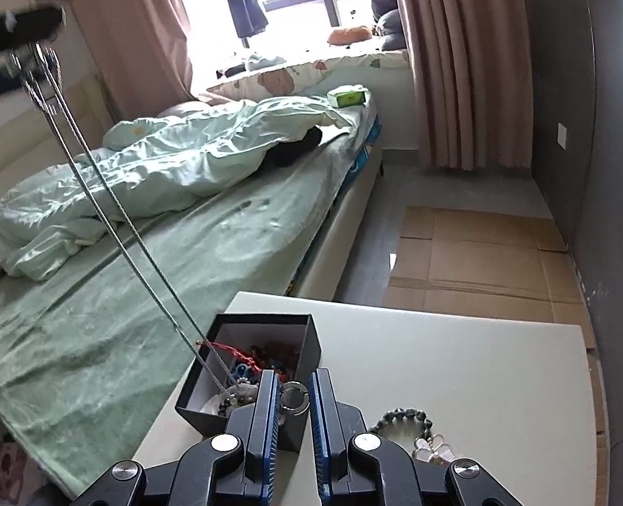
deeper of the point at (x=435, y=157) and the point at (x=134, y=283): The point at (x=435, y=157)
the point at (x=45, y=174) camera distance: 1.08 metres
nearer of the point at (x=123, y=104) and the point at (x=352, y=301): The point at (x=352, y=301)
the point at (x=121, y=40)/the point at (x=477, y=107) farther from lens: The point at (x=121, y=40)
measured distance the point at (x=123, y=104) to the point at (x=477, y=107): 2.22 metres
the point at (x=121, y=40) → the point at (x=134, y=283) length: 2.05 metres
